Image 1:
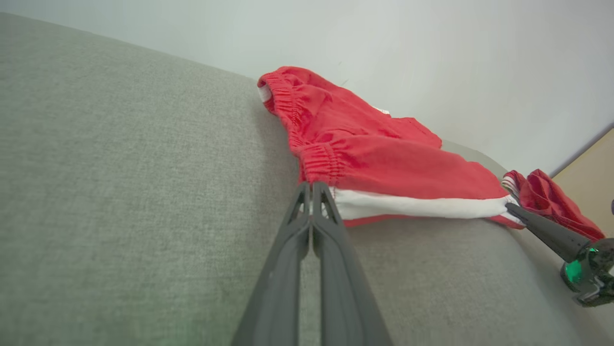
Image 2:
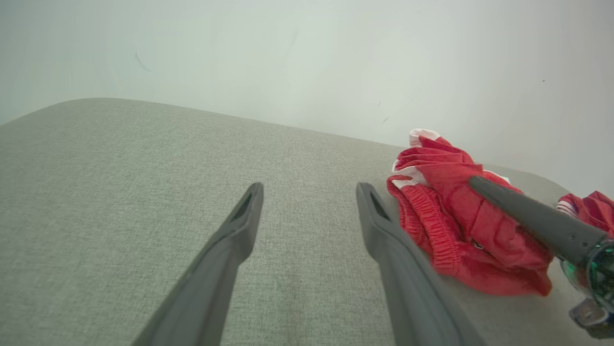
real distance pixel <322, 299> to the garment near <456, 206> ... 126 millimetres
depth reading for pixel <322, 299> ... 156 millimetres
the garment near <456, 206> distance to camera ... 183 millimetres
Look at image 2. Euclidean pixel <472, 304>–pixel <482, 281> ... 21 millimetres
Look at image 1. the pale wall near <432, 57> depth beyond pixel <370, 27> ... 75 millimetres
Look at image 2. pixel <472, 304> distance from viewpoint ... 180 millimetres
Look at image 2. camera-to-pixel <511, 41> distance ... 502 millimetres
